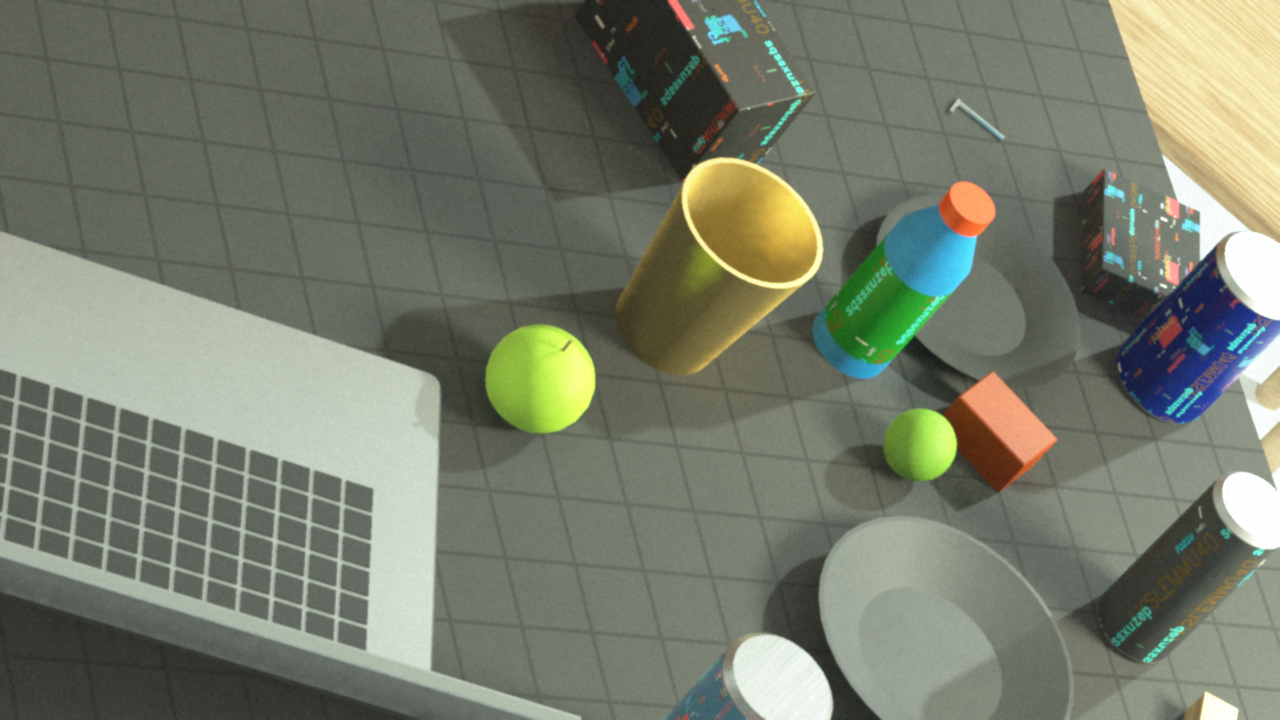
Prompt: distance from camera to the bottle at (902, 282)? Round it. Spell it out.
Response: Two hundred eighty-six centimetres

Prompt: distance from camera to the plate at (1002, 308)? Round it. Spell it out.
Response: Three hundred two centimetres

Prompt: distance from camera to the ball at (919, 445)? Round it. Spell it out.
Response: Two hundred eighty-six centimetres

